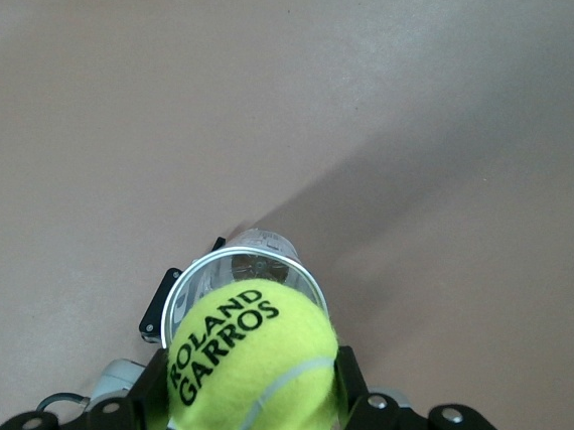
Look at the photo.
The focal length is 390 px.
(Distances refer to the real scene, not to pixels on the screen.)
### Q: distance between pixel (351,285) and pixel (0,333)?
0.351 metres

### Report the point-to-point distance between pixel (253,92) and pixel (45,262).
0.259 metres

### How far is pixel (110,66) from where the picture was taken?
0.360 metres

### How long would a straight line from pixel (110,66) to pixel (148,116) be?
0.057 metres

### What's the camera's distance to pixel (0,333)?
0.376 metres

